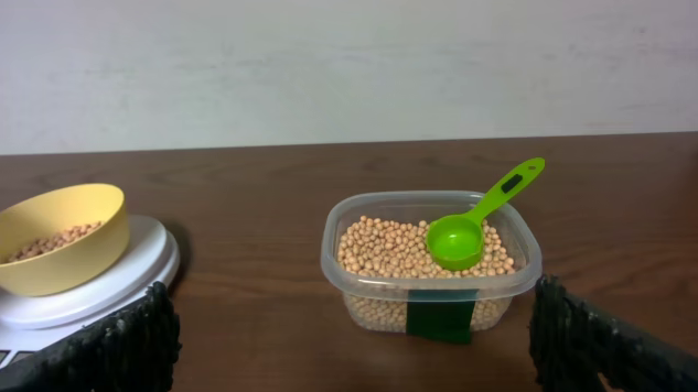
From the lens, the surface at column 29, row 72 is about 57.6 cm away.
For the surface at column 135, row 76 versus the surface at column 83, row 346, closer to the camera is the surface at column 83, row 346.
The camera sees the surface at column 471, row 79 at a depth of 56.2 cm.
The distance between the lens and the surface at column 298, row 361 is 26.9 cm.
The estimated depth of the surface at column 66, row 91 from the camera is 59.2 cm.
